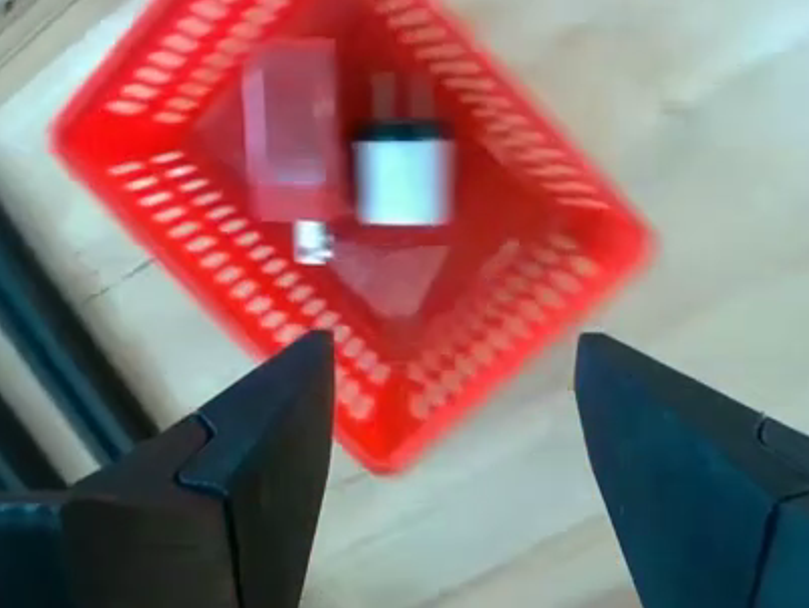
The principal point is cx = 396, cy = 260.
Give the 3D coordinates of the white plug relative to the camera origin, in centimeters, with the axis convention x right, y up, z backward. [0.2, 2.7, -21.2]
